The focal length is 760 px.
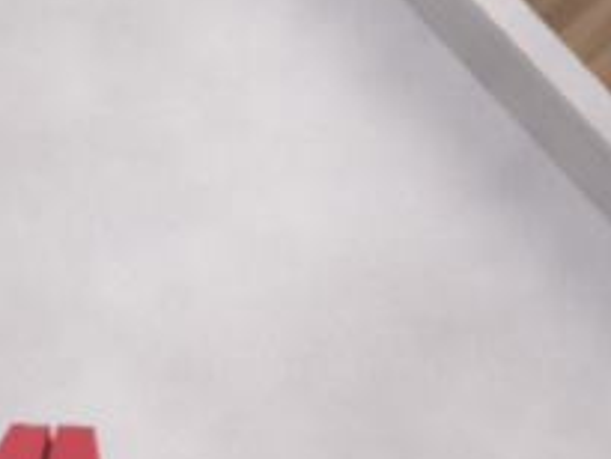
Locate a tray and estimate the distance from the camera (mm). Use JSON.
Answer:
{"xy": [70, 162], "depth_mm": 128}

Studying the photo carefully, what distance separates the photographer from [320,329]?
0.437ft

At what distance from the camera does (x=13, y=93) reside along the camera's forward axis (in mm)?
126

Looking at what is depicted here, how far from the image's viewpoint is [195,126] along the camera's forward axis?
0.13 metres

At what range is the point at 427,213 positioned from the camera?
0.446 feet

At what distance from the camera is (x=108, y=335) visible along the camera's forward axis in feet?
0.42
